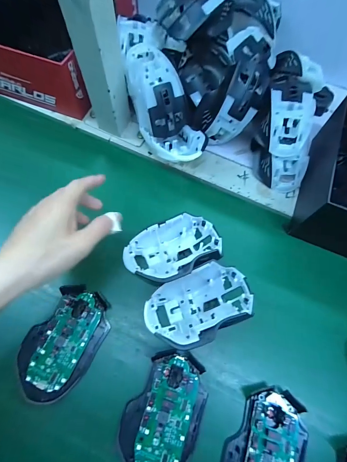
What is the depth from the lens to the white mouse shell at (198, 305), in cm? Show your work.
Edge pixels: (147, 329), (246, 280)
Actual size across the line of sight ≈ 12.0 cm
Apparent size = √((246 − 147)² + (329 − 280)²) = 110 px
Focal length ≈ 250 px
Distance = focal length × actual size / apparent size = 250 × 12.0 / 110 = 27.3 cm
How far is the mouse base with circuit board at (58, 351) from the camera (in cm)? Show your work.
Edge pixels: (98, 293), (27, 399)
Actual size across the line of sight ≈ 13.9 cm
Apparent size = √((98 − 27)² + (399 − 293)²) = 128 px
Distance = focal length × actual size / apparent size = 250 × 13.9 / 128 = 27.1 cm
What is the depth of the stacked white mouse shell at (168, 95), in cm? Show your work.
Edge pixels: (134, 45), (187, 162)
Actual size across the line of sight ≈ 17.0 cm
Apparent size = √((187 − 134)² + (162 − 45)²) = 128 px
Distance = focal length × actual size / apparent size = 250 × 17.0 / 128 = 33.2 cm
